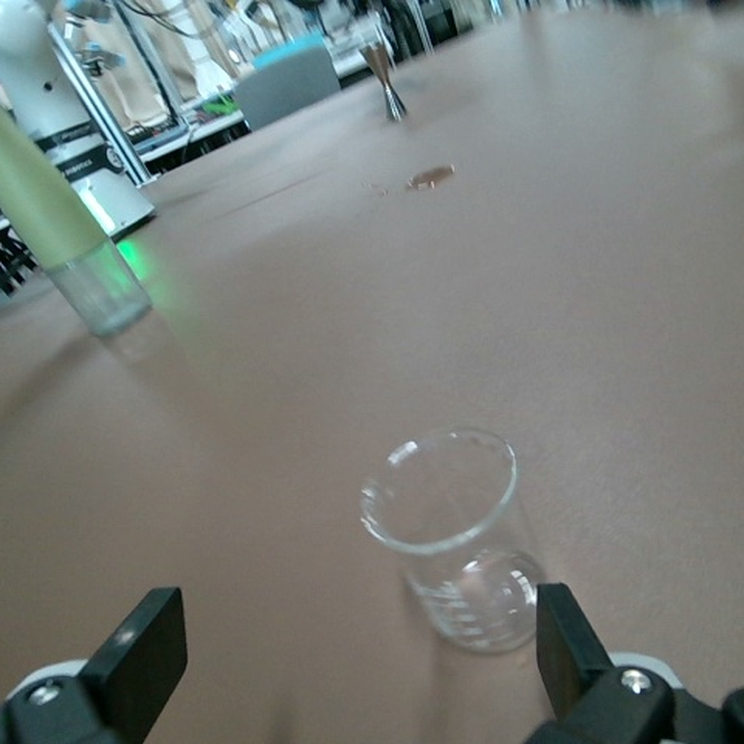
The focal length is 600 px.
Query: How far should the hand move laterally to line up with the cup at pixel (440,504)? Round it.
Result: right 3 cm
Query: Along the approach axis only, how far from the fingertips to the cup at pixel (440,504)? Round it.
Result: 9 cm
